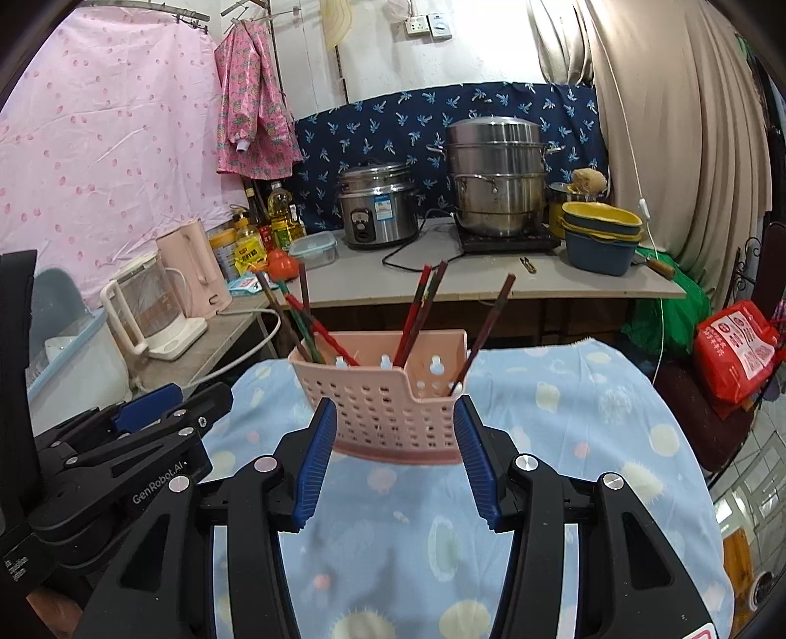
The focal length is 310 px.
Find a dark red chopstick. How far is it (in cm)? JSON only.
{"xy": [500, 303], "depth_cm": 27.8}
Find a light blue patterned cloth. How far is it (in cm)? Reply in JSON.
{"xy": [397, 553], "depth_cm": 25.0}
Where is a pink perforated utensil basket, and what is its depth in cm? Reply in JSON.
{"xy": [394, 413], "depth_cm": 30.6}
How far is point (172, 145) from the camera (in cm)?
67.5
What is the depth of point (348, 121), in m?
0.942
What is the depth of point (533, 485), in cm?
6.5
